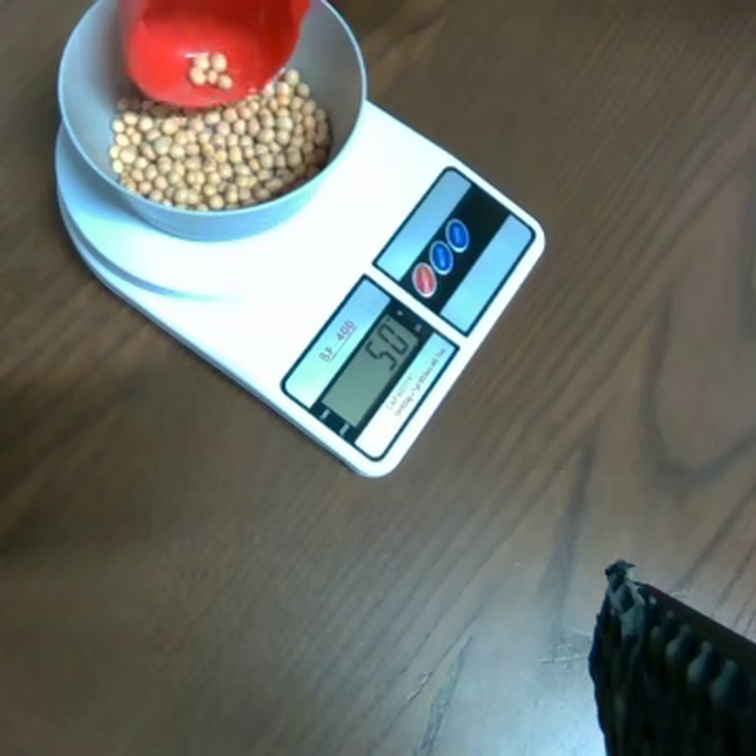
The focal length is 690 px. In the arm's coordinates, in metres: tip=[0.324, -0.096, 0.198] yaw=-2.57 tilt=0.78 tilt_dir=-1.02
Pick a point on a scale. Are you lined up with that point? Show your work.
Scale: pixel (341, 307)
Going straight down, the gripper lands at: (264, 610)
Offset right in the picture ≈ 0.033 m
Offset up in the picture ≈ 0.130 m
Picture right, in the arm's axes = (cos(yaw), sin(yaw)) = (cos(-2.57), sin(-2.57)) = (-0.841, -0.541)
Picture up, in the arm's axes = (-sin(yaw), cos(yaw)) = (0.541, -0.841)
Move = offset right * picture right + offset up * picture up = 0.033 * (-0.841, -0.541) + 0.130 * (0.541, -0.841) = (0.043, -0.127) m
Target = tip + move = (0.324, -0.096) + (0.043, -0.127) = (0.367, -0.223) m
Distance to move = sqrt(0.043^2 + (-0.127)^2) = 0.134 m
Lined up (within 0.02 m)? 0.134 >= 0.02, so no
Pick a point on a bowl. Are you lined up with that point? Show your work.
Bowl: pixel (93, 74)
Going straight down, the gripper lands at: (264, 610)
Offset right in the picture ≈ -0.075 m
Offset up in the picture ≈ 0.210 m
Picture right, in the arm's axes = (cos(yaw), sin(yaw)) = (cos(-2.57), sin(-2.57)) = (-0.841, -0.541)
Picture up, in the arm's axes = (-sin(yaw), cos(yaw)) = (0.541, -0.841)
Move = offset right * picture right + offset up * picture up = -0.075 * (-0.841, -0.541) + 0.210 * (0.541, -0.841) = (0.177, -0.136) m
Target = tip + move = (0.324, -0.096) + (0.177, -0.136) = (0.501, -0.232) m
Distance to move = sqrt(0.177^2 + (-0.136)^2) = 0.223 m
Lined up (within 0.02 m)? 0.223 >= 0.02, so no
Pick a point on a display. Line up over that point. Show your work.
Display: pixel (376, 364)
Going straight down, the gripper lands at: (264, 610)
Offset right in the picture ≈ 0.048 m
Offset up in the picture ≈ 0.105 m
Picture right, in the arm's axes = (cos(yaw), sin(yaw)) = (cos(-2.57), sin(-2.57)) = (-0.841, -0.541)
Picture up, in the arm's axes = (-sin(yaw), cos(yaw)) = (0.541, -0.841)
Move = offset right * picture right + offset up * picture up = 0.048 * (-0.841, -0.541) + 0.105 * (0.541, -0.841) = (0.016, -0.114) m
Target = tip + move = (0.324, -0.096) + (0.016, -0.114) = (0.340, -0.210) m
Distance to move = sqrt(0.016^2 + (-0.114)^2) = 0.115 m
Already lined up (within 0.02 m)? 0.115 >= 0.02, so no
